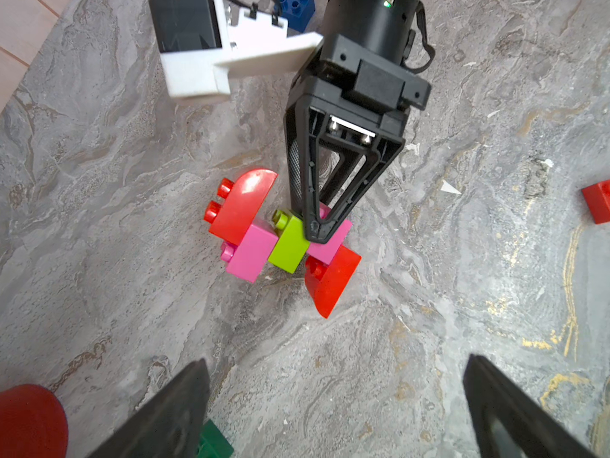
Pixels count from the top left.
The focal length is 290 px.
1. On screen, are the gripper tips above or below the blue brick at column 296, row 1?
below
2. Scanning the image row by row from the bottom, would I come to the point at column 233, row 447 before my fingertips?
yes
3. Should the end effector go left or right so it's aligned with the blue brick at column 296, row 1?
left
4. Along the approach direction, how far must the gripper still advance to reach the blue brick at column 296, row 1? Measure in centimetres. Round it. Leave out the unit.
29
